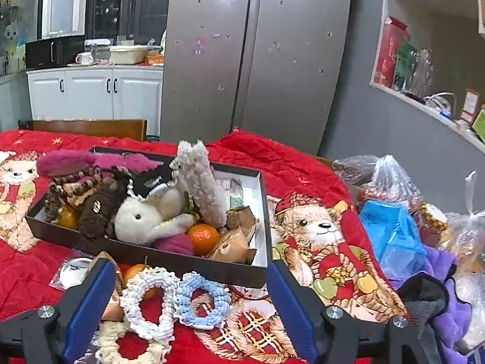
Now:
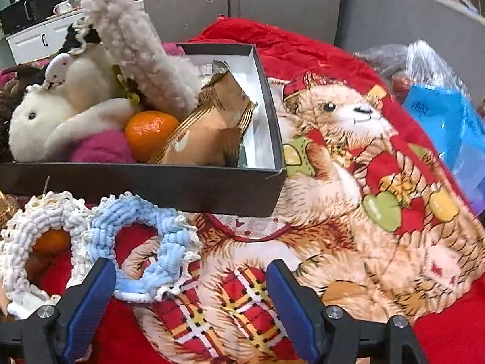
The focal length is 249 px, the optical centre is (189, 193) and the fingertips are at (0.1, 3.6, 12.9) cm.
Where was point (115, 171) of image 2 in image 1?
[185, 258]
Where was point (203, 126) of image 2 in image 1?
[238, 243]
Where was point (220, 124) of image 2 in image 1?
[244, 242]
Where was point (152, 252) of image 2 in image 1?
[203, 302]
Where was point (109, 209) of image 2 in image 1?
[189, 279]
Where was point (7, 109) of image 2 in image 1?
[108, 200]
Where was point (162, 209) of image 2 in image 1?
[210, 281]
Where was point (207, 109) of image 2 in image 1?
[236, 229]
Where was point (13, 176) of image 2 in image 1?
[113, 248]
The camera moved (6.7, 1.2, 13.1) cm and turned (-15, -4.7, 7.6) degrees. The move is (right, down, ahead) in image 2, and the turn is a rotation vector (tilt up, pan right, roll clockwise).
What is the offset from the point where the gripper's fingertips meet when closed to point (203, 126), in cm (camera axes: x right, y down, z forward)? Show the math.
Match in image 1: (238, 243)
Lens distortion: small
With the camera's turn undone = (238, 243) rotated by (15, 4.7, -7.6) degrees = (261, 169)
Disparity in x = 261 − 203 = 58 px
Pixels from centre = 261 − 189 = 72 px
Depth = (focal length × move right − pixels from centre × move ahead) ÷ disparity = (249 × 6.7 − 72 × 13.1) ÷ 58 = (1668.3 − 943.2) ÷ 58 = 725.1 ÷ 58 = 12.5 cm
Right of the camera = (x − centre x) × depth ÷ focal length = (203 − 189) × 12.5 ÷ 249 = 0.7 cm
Down from the camera = (y − centre y) × depth ÷ focal length = (126 − 193) × 12.5 ÷ 249 = -3.4 cm
From the fingertips = (right, down, depth) − fingertips = (0.7, -3.4, 12.5) − (0.1, 3.6, 12.9) = (0.6, -7.0, -0.4) cm
If I closed now, would that point be between the fingertips? no
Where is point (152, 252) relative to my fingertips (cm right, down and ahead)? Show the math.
Match in image 1: (203, 302)
Lens distortion: small
With the camera's turn undone = (203, 302) rotated by (15, 4.7, -7.6) degrees = (231, 228)
Disparity in x = 231 − 152 = 79 px
Pixels from centre = 231 − 189 = 42 px
Depth = (focal length × move right − pixels from centre × move ahead) ÷ disparity = (249 × 6.7 − 42 × 13.1) ÷ 79 = (1668.3 − 550.2) ÷ 79 = 1118.1 ÷ 79 = 14.2 cm
Right of the camera ≈ -2.2 cm
Down from the camera ≈ 3.5 cm
From the fingertips = (right, down, depth) − fingertips = (-2.2, 3.5, 14.2) − (0.1, 3.6, 12.9) = (-2.3, -0.1, 1.3) cm
If I closed now, would that point be between the fingertips? maybe
